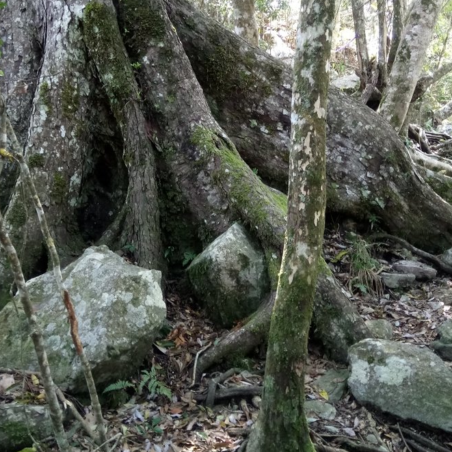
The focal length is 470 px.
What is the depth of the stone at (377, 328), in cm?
447.3
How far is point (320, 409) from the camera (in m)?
3.699
